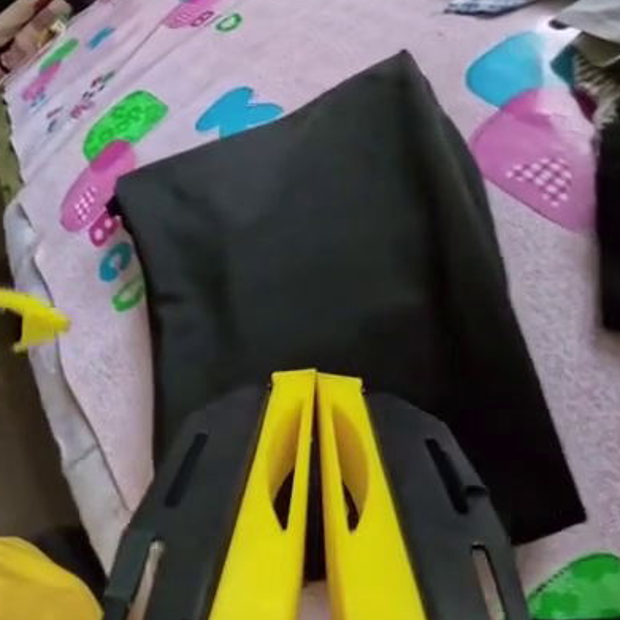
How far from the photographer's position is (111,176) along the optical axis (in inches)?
19.91

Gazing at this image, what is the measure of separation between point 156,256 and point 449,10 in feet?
1.36

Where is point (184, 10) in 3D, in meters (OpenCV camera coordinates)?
(-0.232, -0.574, 0.728)

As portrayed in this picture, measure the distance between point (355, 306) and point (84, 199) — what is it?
1.367 ft

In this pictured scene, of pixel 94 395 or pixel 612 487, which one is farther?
pixel 94 395

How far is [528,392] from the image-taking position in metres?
0.19

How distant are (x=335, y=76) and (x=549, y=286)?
31.5 cm

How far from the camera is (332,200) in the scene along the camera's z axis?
1.003 feet

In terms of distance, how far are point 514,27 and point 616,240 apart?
29.0 cm

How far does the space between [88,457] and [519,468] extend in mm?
336

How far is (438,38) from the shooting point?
414 mm

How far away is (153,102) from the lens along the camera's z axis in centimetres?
56.6

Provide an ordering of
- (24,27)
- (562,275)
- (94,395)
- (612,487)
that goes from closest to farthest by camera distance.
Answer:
(612,487), (562,275), (94,395), (24,27)

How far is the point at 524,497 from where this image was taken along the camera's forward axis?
181 millimetres

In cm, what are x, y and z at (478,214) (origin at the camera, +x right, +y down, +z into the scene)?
(9.9, -5.8, 25.0)

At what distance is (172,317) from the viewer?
1.018 ft

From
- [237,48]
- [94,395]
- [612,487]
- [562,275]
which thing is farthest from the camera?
[237,48]

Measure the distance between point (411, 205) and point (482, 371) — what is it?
11.9 centimetres

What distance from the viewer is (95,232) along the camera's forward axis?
1.561 feet

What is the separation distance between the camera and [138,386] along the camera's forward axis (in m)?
0.35

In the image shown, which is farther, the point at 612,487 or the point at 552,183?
the point at 552,183

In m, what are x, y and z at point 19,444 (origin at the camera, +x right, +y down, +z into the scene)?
(-1.223, 0.525, 1.558)

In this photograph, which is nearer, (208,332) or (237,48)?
(208,332)
